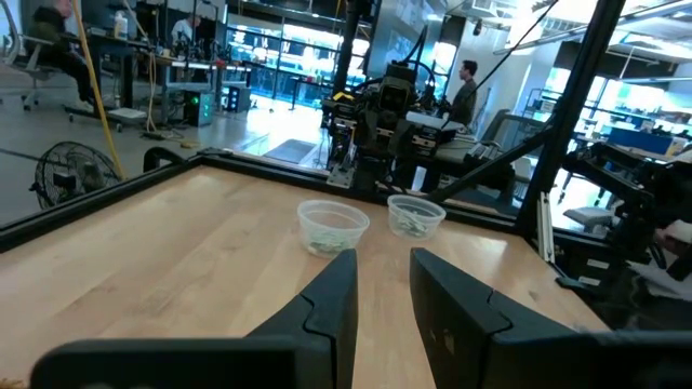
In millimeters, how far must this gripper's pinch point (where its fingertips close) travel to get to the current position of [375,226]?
529

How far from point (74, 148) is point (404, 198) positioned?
1.57 metres

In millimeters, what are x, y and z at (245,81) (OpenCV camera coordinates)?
(-1414, -1609, 4801)

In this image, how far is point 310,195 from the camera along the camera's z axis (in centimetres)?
72.4

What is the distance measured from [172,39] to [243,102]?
3.774 feet

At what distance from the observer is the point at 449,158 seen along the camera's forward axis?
1182mm

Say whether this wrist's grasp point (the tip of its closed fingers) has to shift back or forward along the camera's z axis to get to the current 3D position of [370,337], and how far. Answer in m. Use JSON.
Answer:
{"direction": "forward", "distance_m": 0.244}

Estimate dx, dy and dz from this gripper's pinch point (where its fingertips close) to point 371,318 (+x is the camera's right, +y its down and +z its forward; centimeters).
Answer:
(1.5, 11.2, 27.4)

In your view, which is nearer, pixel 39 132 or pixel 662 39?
pixel 39 132

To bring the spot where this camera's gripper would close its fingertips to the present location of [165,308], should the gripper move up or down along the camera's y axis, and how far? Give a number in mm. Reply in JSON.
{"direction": "down", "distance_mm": 88}

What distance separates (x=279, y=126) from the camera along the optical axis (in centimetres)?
502.2

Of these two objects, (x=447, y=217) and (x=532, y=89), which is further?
(x=532, y=89)

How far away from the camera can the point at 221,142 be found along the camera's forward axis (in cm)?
420.5

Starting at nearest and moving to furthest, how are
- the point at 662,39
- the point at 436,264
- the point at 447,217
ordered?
1. the point at 436,264
2. the point at 447,217
3. the point at 662,39

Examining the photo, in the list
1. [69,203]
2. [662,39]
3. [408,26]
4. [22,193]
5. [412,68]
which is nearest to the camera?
[69,203]

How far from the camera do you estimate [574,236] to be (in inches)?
31.05

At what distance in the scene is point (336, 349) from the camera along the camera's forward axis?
0.198 feet

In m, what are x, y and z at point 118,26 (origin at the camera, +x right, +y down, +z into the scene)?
(-2.413, -1.803, 3.626)

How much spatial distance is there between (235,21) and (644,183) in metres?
5.17

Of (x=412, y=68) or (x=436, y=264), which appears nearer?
(x=436, y=264)

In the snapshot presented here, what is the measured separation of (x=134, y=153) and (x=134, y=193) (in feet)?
10.79

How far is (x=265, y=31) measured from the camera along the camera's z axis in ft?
15.61

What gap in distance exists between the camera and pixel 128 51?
12.404 ft

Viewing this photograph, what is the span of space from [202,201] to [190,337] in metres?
0.32

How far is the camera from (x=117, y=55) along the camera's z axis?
12.294 ft

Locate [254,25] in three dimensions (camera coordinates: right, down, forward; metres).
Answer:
(-1.284, -2.362, 4.745)

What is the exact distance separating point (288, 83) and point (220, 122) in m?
1.12
